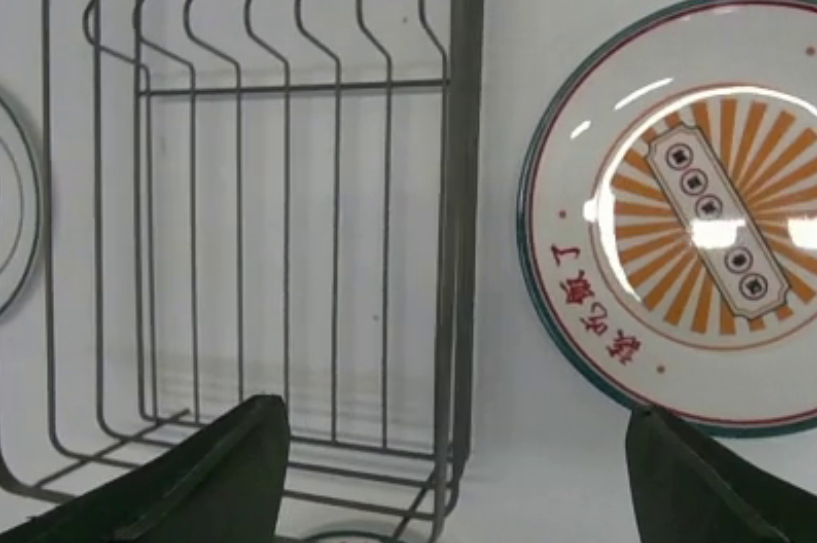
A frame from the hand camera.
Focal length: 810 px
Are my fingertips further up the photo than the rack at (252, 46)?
No.
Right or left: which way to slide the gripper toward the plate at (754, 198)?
Right, that's it.
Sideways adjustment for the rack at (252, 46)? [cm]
My estimate is 11.6 cm left.
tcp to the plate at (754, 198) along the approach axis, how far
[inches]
Something like 7.9 in.
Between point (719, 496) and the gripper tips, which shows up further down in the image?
In the image, point (719, 496) appears further down.
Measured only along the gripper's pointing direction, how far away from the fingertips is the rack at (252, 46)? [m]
That'd be 0.332 m.
